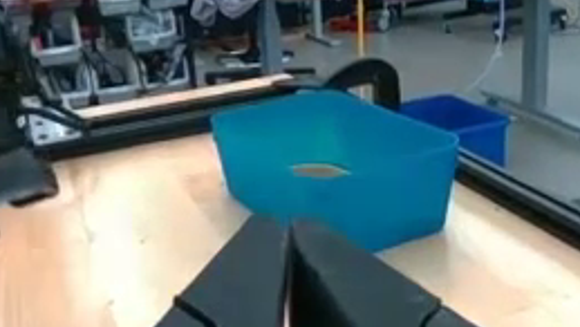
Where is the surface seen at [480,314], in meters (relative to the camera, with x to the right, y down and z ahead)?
(0.107, 0.086, 0.436)

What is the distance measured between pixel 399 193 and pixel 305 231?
0.412 metres

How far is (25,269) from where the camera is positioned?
0.515 m

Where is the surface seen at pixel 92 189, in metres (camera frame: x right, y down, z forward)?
(-0.182, 0.024, 0.651)

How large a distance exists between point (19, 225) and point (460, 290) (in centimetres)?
35.3

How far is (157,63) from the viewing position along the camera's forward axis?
2.330 m

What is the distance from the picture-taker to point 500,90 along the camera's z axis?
3360 mm

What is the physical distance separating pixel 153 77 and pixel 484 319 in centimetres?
201.4

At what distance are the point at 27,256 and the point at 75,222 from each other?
0.060 metres

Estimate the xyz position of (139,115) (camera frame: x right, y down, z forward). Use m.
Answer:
(-0.169, -0.054, 0.796)

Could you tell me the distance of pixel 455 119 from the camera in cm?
275.4

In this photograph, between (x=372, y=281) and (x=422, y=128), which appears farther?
(x=422, y=128)

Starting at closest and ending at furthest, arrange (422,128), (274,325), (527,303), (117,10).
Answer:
(274,325)
(527,303)
(422,128)
(117,10)

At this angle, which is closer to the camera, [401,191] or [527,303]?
[527,303]

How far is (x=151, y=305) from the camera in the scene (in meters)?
0.462

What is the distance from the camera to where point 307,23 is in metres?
4.737

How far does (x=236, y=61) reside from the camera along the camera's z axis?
8.914 feet

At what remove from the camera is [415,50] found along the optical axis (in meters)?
4.161

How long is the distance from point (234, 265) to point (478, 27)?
472.5 cm

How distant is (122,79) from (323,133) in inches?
70.15

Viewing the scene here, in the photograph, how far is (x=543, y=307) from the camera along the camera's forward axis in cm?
44.1

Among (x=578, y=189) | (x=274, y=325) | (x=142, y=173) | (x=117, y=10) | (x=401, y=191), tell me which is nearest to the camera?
(x=274, y=325)
